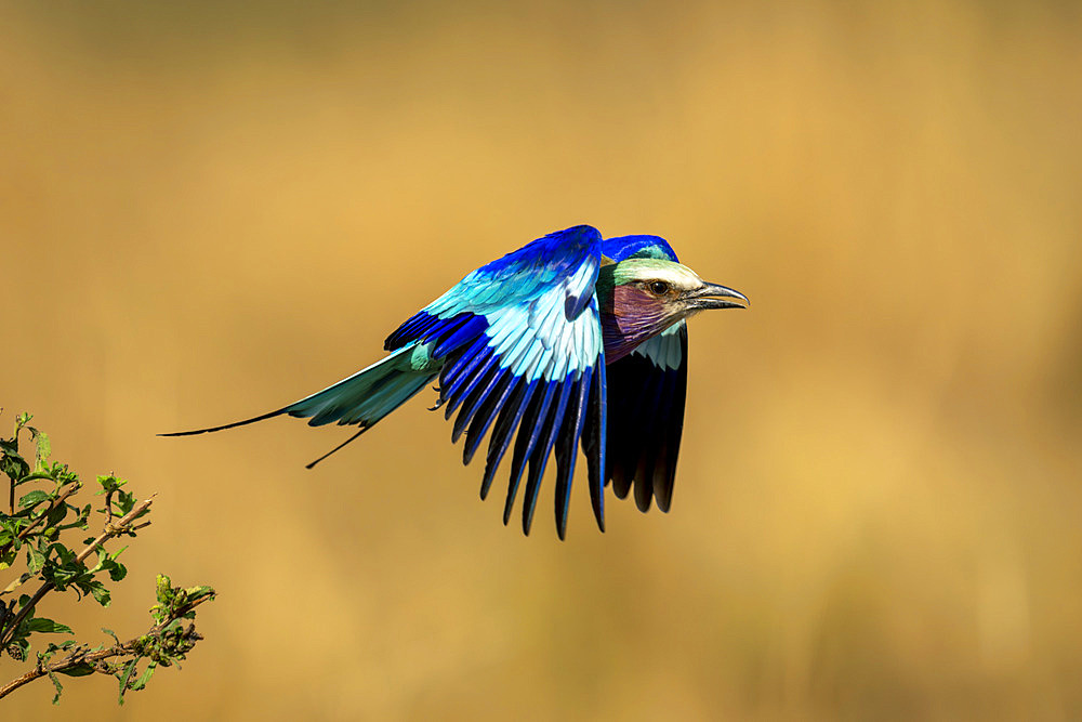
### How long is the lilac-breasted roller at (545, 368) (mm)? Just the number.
350

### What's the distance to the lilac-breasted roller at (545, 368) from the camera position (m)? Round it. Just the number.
0.82

